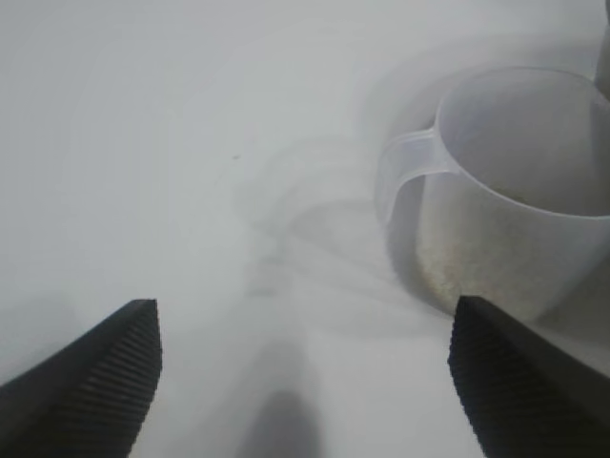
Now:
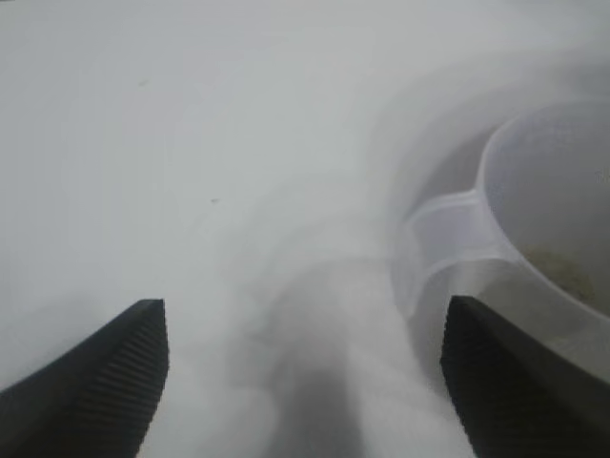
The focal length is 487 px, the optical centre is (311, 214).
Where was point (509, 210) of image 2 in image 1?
[466, 154]
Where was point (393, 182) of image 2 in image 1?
[378, 143]
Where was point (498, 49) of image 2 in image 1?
[471, 32]
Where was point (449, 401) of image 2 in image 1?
[420, 301]
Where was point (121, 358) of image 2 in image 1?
on the gripper
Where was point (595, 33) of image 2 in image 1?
[554, 18]
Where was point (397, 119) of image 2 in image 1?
[383, 92]
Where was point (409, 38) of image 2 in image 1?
[393, 24]
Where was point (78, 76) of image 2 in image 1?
[105, 59]
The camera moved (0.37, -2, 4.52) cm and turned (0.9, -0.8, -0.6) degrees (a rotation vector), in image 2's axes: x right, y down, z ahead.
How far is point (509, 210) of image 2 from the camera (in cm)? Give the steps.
Match in image 1: (466, 154)
Lens distortion: small
With the camera's turn undone = (466, 154) rotated by (-0.9, 0.8, 0.6) degrees = (474, 163)
Shift in y = 163 - 210 = -47 px
Pixels from centre = 163 - 214 = -51 px
Depth = (focal length · move down - pixels from centre · move ahead) / shift = (487 · (-2) - (-51) · 4.52) / (-47) = (-974 - (-230.52)) / (-47) = -743.48 / (-47) = 15.8 cm
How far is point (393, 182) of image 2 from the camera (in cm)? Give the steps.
Match in image 1: (378, 143)
Lens distortion: small
With the camera's turn undone = (378, 143) rotated by (-0.9, 0.8, 0.6) degrees = (385, 151)
Shift in y = 151 - 182 = -31 px
Pixels from centre = 151 - 214 = -63 px
Depth = (focal length · move down - pixels from centre · move ahead) / shift = (487 · (-2) - (-63) · 4.52) / (-31) = (-974 - (-284.76)) / (-31) = -689.24 / (-31) = 22.2 cm
